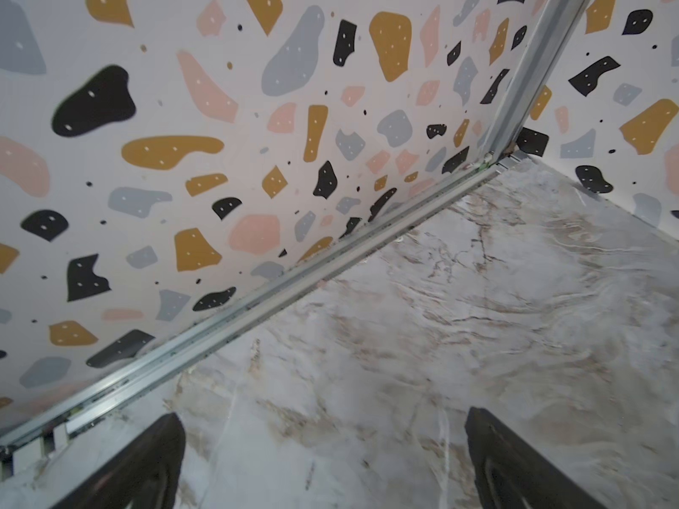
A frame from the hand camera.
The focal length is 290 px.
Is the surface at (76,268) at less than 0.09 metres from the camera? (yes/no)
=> no
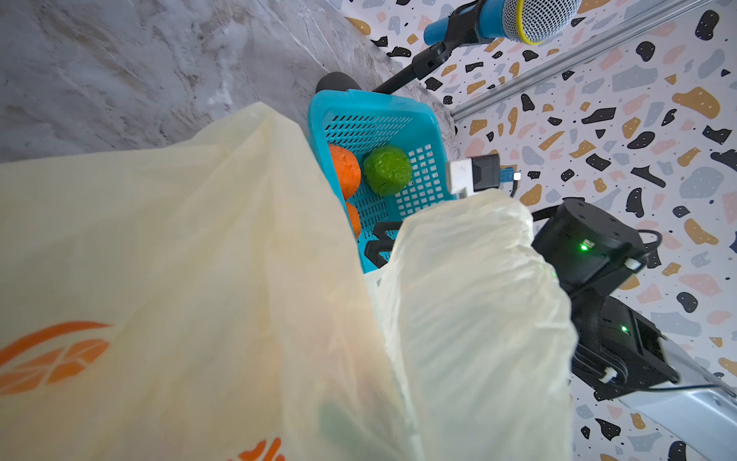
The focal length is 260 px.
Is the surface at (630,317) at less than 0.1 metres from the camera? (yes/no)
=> no
